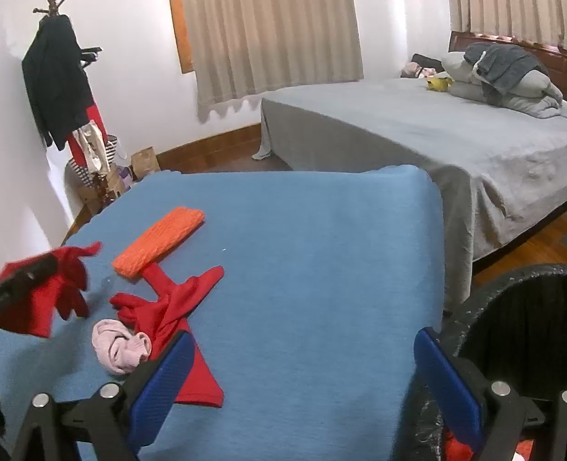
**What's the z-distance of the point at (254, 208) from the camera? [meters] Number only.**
0.38

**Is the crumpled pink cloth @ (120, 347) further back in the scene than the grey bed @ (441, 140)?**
no

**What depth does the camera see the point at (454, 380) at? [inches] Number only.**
3

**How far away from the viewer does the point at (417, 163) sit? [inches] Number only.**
27

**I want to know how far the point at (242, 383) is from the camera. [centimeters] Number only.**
18

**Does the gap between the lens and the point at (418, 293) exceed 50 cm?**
no

